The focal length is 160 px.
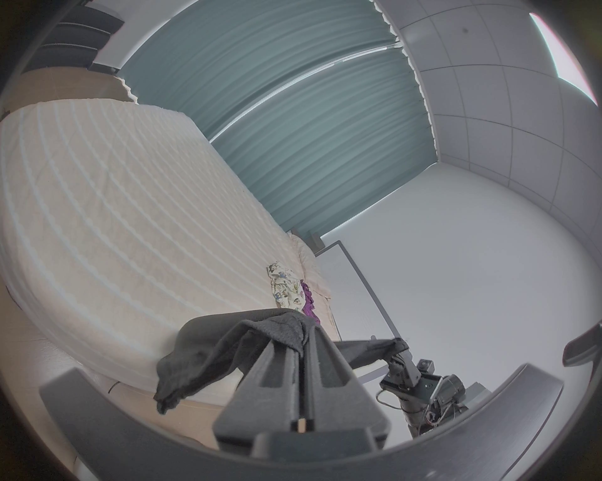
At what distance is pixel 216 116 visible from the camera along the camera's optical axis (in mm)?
1247

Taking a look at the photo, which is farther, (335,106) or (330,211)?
(330,211)

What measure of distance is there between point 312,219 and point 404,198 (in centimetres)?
128.4

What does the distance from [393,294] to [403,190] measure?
1.560 metres

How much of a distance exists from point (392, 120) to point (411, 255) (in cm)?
164.0

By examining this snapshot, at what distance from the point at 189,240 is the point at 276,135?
149.6 centimetres

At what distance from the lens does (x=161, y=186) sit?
0.457 meters

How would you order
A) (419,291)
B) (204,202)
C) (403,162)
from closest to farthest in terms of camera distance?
1. (204,202)
2. (419,291)
3. (403,162)

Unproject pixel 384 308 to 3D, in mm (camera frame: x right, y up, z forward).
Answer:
(694, -561, 1196)

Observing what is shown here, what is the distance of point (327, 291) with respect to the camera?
151.6 centimetres

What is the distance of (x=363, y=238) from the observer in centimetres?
186.8

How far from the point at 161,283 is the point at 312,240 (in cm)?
196.5

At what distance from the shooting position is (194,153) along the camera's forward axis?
806 mm

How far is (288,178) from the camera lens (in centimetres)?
177.9

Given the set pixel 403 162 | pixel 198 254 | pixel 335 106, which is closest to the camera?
pixel 198 254

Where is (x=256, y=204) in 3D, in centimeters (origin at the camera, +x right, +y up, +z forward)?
(-39.6, 32.5, 140.1)

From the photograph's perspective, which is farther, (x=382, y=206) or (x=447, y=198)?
(x=382, y=206)

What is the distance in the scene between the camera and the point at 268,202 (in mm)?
1900

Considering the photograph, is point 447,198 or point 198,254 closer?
point 198,254

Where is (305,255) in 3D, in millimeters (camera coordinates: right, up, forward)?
(45, -147, 1580)

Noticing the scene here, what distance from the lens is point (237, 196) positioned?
1.093 metres

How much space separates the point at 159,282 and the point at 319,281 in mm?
1298

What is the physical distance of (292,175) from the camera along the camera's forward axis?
5.810 feet
